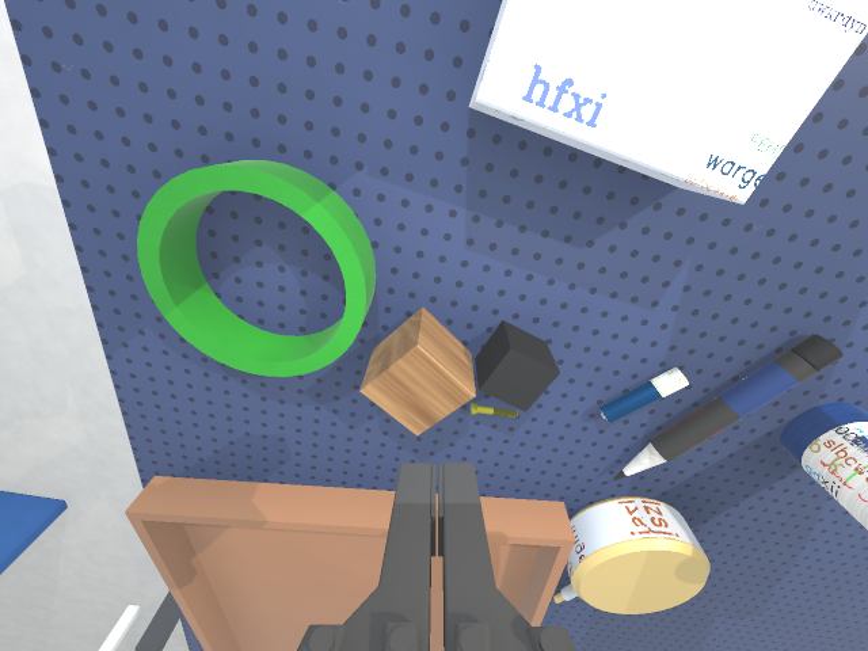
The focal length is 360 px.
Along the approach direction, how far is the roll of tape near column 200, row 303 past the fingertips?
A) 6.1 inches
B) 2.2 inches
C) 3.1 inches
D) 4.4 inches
C
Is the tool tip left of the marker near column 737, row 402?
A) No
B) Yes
B
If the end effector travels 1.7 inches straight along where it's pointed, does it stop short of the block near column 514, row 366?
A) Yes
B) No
A
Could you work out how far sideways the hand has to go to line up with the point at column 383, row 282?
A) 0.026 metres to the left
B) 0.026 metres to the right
A
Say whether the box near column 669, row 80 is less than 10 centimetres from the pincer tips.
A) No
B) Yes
A
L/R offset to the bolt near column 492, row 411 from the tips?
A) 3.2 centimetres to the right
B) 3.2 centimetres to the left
A
